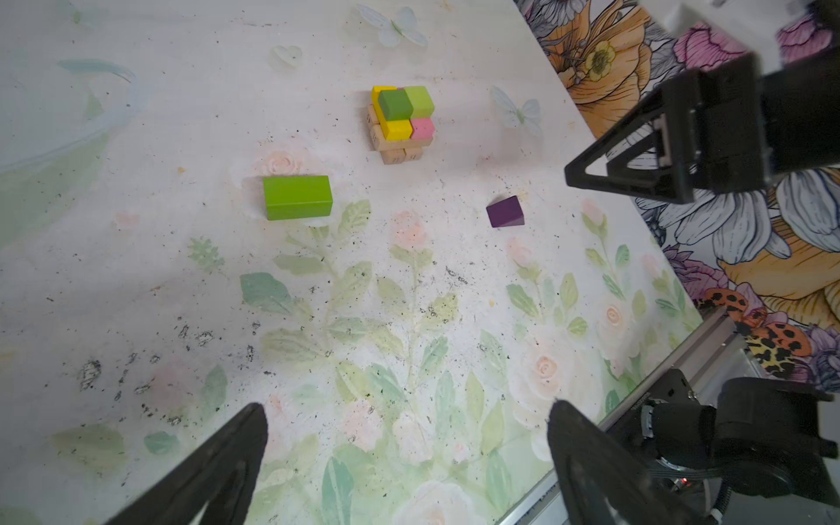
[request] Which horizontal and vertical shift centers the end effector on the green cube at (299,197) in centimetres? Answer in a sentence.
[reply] I'd say 10.1 cm to the left and 0.6 cm up.
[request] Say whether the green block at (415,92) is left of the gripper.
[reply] no
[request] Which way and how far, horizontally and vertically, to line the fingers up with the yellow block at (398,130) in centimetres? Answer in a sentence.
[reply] I'd say 0.8 cm to the left and 5.4 cm up.
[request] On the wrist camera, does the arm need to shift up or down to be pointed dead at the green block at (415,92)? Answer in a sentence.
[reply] I'd say up.
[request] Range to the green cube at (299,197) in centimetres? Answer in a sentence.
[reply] It's about 27.9 cm away.
